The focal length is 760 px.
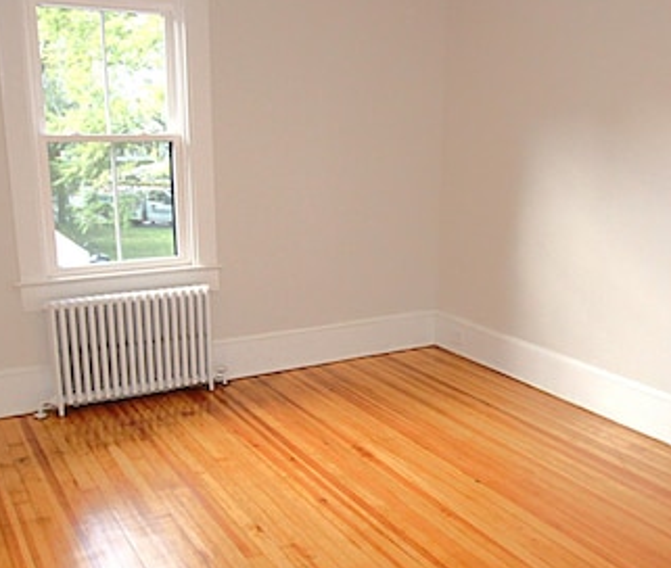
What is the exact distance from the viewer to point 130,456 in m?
3.69

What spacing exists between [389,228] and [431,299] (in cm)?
67

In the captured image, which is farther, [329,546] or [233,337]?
[233,337]

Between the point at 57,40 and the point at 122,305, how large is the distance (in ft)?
4.65

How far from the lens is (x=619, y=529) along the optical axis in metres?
3.05

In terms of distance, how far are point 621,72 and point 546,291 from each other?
51.7 inches

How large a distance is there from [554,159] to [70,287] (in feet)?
9.29

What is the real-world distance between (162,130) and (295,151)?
847 mm

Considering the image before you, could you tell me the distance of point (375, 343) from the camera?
537cm

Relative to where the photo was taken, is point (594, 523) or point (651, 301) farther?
point (651, 301)

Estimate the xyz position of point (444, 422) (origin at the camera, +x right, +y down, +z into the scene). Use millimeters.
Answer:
(597, 767, 4163)

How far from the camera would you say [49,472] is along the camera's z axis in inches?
138

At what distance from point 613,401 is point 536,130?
5.38ft

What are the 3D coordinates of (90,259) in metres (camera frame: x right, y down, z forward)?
(-1.37, -0.13, 4.30)

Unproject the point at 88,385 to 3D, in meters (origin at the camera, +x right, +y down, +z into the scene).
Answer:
(-1.36, 0.56, 4.21)

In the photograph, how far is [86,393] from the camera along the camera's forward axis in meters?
4.21

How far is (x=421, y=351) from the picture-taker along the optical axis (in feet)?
17.9

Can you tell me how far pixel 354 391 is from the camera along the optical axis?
466 centimetres

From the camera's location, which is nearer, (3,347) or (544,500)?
(544,500)

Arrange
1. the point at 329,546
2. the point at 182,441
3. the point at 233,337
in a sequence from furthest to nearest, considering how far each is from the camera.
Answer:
the point at 233,337 → the point at 182,441 → the point at 329,546

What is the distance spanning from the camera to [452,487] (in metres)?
3.41

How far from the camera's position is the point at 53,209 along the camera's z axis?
4.13m

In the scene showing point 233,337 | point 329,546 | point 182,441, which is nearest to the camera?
point 329,546
